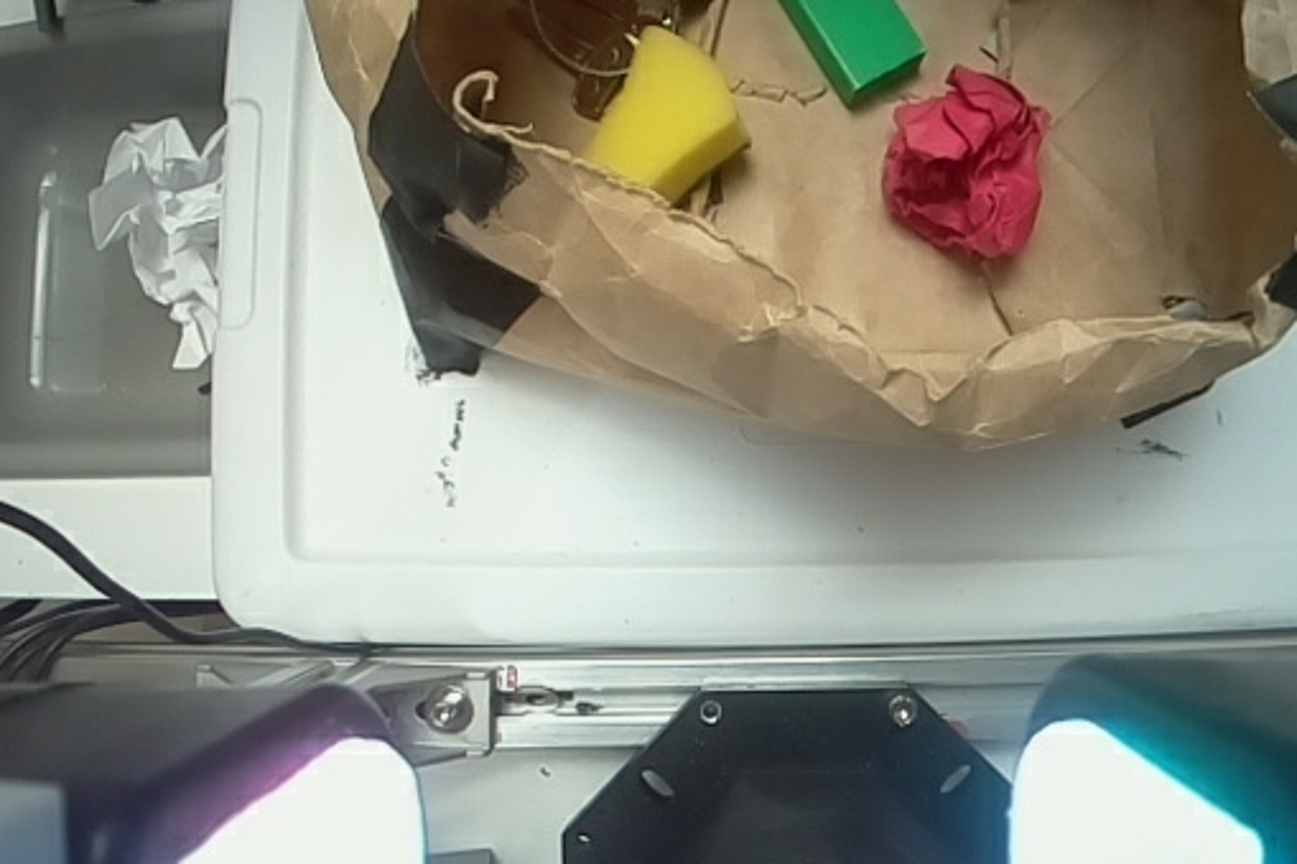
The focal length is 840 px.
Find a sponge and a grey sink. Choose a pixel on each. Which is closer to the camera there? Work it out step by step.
Sponge: at (666, 118), depth ≈ 25.6 cm
Grey sink: at (11, 253), depth ≈ 31.6 cm
Depths: 25.6 < 31.6
Closer: sponge
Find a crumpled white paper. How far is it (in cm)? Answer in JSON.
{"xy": [161, 200], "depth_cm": 31.4}
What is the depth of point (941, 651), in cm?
28.2
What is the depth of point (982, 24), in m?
0.290
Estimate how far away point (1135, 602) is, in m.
0.279
